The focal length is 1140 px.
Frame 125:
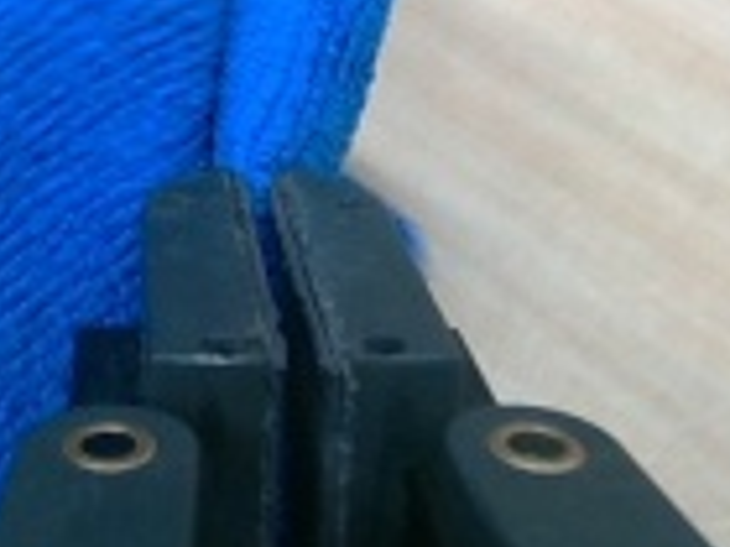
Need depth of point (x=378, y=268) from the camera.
8.7 centimetres
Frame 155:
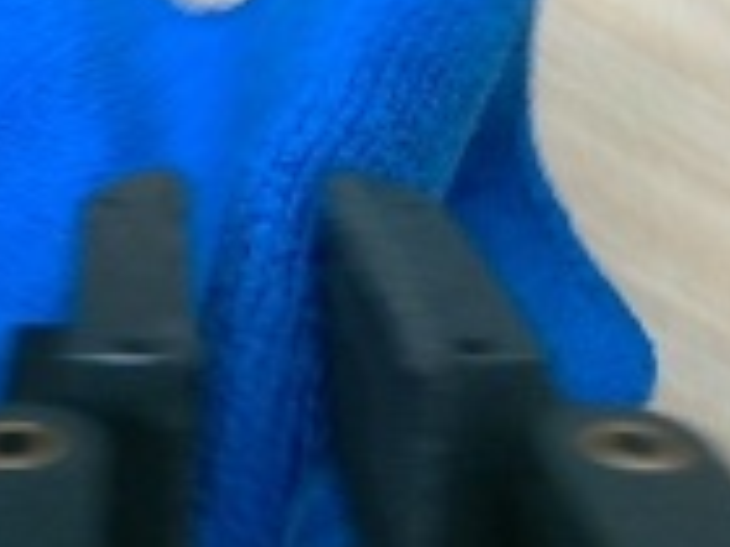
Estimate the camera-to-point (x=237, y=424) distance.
9.4 centimetres
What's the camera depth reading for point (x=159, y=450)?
7.4 centimetres
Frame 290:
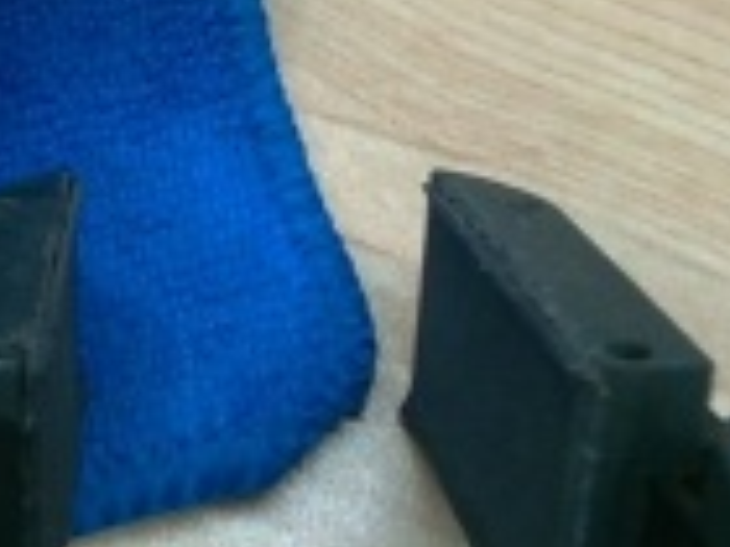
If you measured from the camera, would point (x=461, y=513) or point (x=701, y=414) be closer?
point (x=701, y=414)
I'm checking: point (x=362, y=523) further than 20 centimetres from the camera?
no
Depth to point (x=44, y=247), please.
8.0 centimetres
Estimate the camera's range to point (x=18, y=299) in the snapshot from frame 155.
12.2 centimetres
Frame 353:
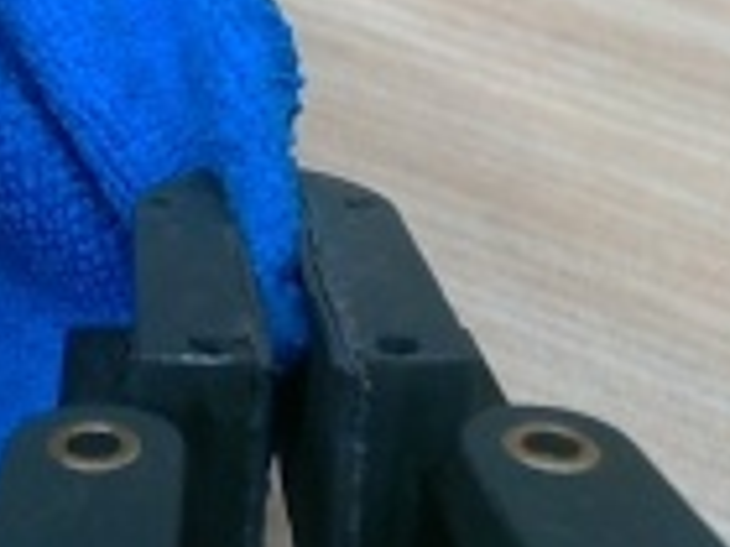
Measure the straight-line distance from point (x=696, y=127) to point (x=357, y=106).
4.4 centimetres
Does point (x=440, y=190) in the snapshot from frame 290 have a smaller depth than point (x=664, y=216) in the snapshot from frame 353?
yes
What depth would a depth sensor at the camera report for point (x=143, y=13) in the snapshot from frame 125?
10.2 centimetres
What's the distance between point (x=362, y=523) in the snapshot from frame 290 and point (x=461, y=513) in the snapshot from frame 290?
1.0 centimetres
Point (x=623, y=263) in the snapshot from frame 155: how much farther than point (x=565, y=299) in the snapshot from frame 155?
2.5 centimetres
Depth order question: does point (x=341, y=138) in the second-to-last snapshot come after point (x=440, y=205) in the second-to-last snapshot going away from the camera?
yes
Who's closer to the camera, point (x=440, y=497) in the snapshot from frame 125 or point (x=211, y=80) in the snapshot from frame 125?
point (x=440, y=497) in the snapshot from frame 125
